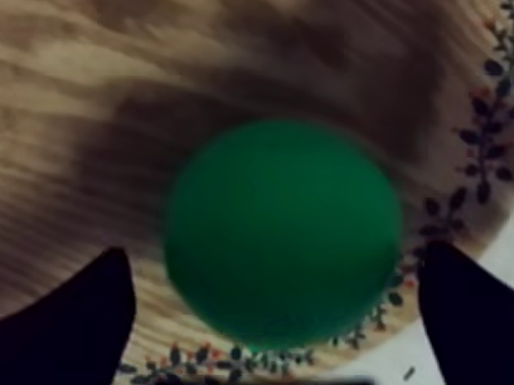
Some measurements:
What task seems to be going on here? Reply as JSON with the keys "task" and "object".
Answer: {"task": "reaching to pick up or having just released an object", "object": "rounded green item"}
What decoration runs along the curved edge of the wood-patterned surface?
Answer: Dark leaves with small reddish berries
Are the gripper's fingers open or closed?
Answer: The gripper is open, with its two dark fingers apart.
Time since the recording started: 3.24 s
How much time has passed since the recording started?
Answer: 3.24 s have passed since the recording started.
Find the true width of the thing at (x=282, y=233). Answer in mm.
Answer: 59 millimeters
